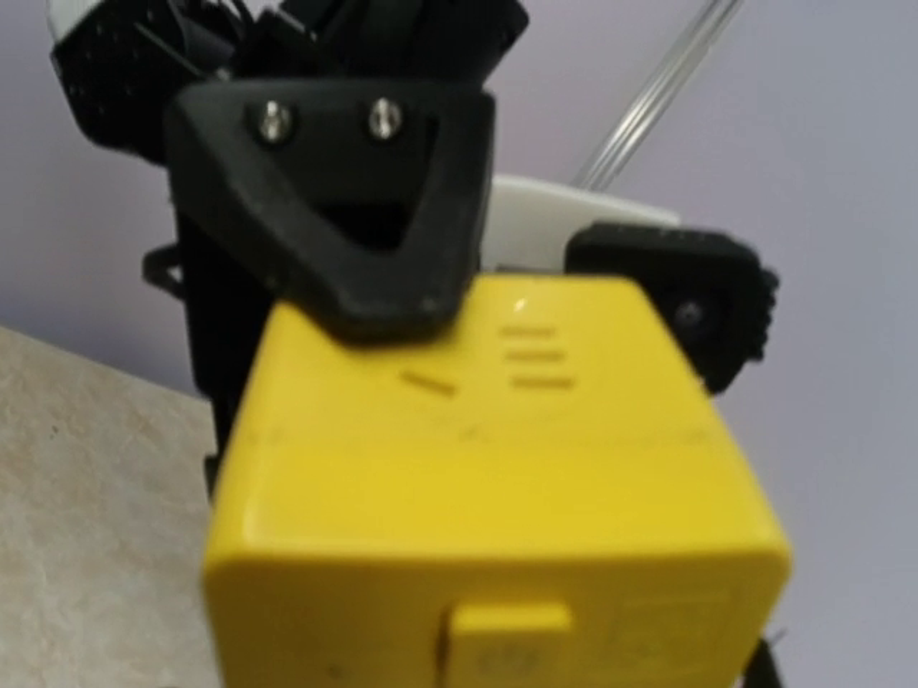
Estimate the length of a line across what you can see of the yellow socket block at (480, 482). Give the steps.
Real size ≈ 5.5 cm
Edges: (221, 482), (755, 482)
Size in pixels = 755 - 221 = 534 px
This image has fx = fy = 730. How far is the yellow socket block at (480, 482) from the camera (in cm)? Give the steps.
Depth = focal length * real size / size in pixels = 730 * 5.5 / 534 = 7.5 cm
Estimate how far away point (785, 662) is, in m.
0.601
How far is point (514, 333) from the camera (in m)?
0.095
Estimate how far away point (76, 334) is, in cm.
76.0
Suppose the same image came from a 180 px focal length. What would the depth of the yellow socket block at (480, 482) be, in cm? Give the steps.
Depth = focal length * real size / size in pixels = 180 * 5.5 / 534 = 1.9 cm
